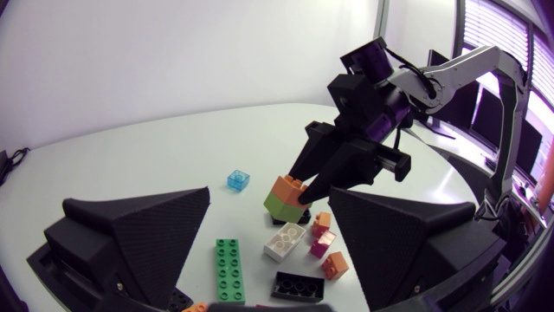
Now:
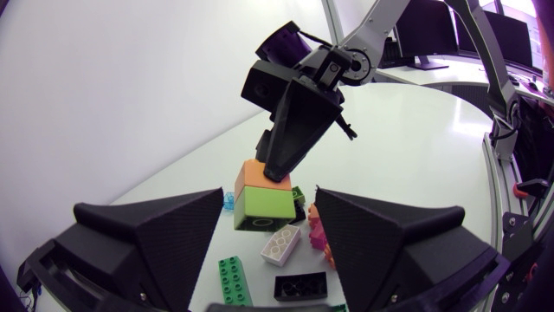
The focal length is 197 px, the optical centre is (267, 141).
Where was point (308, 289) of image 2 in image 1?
[306, 291]
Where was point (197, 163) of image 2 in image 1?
[203, 127]
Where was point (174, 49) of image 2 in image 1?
[226, 9]
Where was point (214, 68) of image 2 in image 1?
[253, 43]
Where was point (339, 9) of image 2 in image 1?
hidden
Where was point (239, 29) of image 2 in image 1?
[291, 19]
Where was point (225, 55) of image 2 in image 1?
[268, 37]
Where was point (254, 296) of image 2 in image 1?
[247, 286]
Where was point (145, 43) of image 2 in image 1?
out of view
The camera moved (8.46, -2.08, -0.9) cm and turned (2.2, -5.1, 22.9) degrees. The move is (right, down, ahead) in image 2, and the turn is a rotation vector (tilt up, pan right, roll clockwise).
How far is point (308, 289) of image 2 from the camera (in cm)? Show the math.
Match in image 1: (306, 291)
Lens distortion: too large to triangulate
Depth ≈ 18.2 cm
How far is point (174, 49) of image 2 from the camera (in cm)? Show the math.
Match in image 1: (226, 9)
Lens distortion: too large to triangulate
Depth ≈ 60.3 cm
